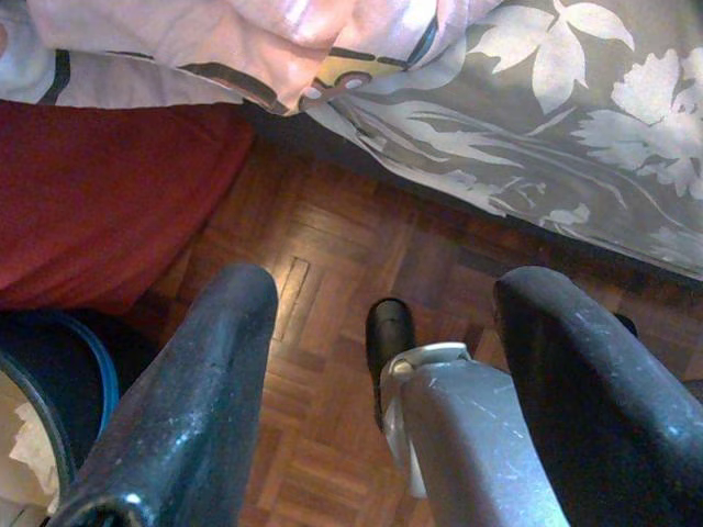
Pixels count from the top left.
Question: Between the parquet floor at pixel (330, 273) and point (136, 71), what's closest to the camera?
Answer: That's point (136, 71).

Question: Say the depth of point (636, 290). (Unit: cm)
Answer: Roughly 63.1 cm.

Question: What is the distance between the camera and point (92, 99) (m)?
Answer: 0.291 m or so.

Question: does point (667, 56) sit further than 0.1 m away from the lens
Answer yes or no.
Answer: Yes.

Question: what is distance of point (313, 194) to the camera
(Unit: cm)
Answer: 61.8 cm, roughly.

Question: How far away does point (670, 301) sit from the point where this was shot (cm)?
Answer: Estimated at 63.1 cm.

